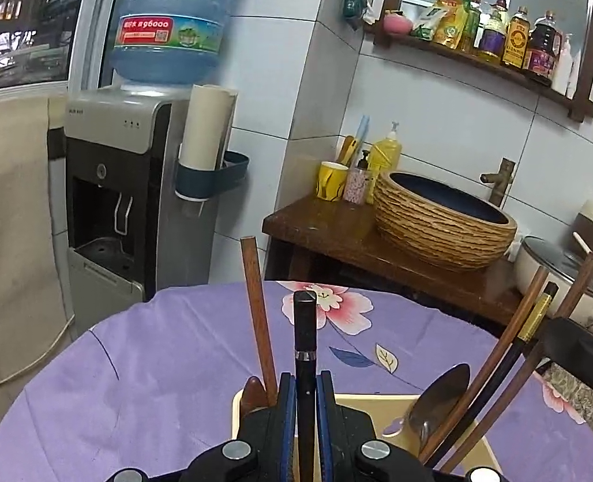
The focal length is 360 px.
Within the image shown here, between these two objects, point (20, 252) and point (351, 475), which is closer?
point (351, 475)

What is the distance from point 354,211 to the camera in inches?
39.26

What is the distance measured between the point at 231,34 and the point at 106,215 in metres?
0.54

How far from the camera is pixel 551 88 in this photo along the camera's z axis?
76.1 centimetres

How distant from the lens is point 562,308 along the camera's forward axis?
0.398 ft

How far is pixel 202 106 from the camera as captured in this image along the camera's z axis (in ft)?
2.04

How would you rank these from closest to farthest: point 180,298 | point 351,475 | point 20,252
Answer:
point 351,475 < point 180,298 < point 20,252

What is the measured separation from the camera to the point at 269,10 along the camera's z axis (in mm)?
719

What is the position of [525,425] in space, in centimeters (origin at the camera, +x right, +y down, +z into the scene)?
(30.1, 23.0, 34.3)

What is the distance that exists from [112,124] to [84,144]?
4.62 inches

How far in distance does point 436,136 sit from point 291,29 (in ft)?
1.87

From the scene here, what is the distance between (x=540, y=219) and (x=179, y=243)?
3.568ft

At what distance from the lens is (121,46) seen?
61.5cm

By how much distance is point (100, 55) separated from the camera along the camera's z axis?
0.74m

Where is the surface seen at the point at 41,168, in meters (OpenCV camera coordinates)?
(-0.619, -0.201, 0.690)

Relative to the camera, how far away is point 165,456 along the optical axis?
0.826ft

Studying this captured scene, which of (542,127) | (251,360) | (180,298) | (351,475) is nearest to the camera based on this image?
(351,475)

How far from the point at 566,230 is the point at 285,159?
0.93 metres

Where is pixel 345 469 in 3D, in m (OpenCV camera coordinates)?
(0.011, 0.050, 0.065)

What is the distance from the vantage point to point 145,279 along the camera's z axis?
75.4 centimetres

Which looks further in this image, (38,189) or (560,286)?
(38,189)

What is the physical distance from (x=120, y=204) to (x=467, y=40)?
1.03 metres

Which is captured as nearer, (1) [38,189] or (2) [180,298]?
(2) [180,298]
